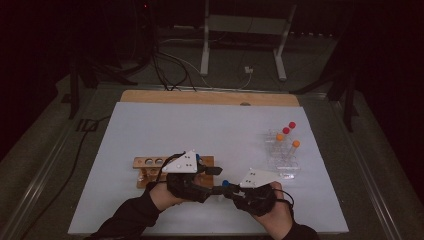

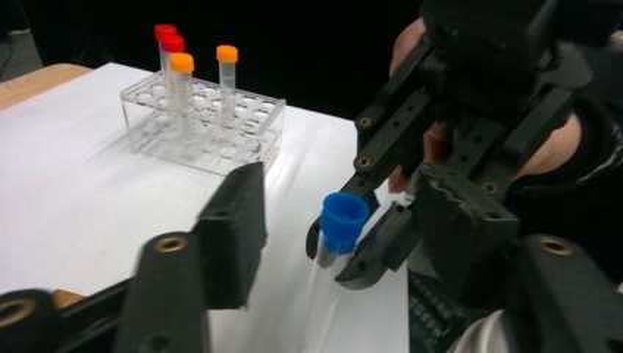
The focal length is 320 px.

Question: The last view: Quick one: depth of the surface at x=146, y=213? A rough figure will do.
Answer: 298 mm

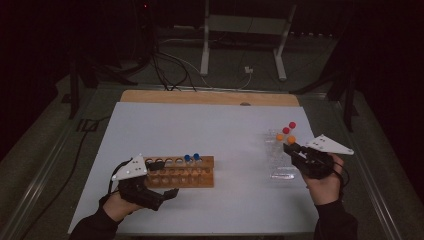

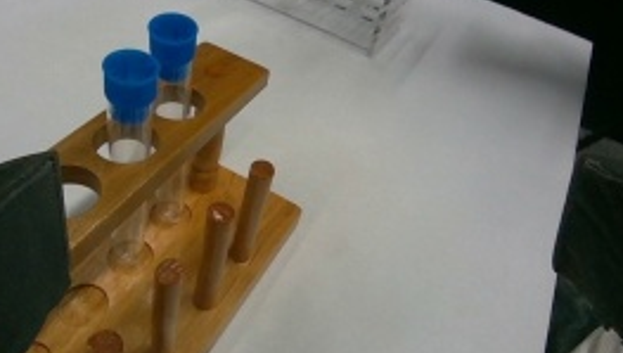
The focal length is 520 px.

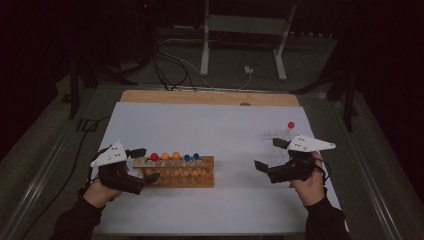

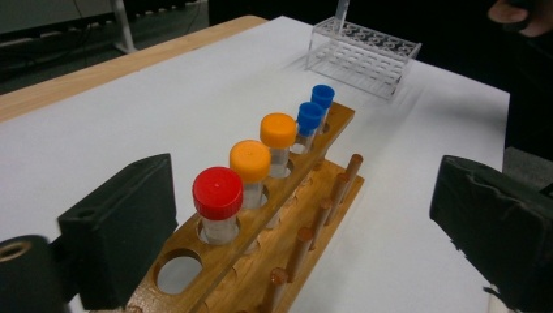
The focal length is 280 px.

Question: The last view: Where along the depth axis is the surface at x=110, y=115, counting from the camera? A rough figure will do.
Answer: 349 mm

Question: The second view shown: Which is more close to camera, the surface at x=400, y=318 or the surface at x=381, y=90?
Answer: the surface at x=381, y=90

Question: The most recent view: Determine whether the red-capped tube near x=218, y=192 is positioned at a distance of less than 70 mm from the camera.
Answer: no

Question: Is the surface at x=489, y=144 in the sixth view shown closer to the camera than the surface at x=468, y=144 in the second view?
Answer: no

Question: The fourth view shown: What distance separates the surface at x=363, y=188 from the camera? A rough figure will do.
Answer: 309 mm

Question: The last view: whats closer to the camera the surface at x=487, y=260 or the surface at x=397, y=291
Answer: the surface at x=487, y=260

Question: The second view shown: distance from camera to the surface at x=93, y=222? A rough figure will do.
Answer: 281 mm

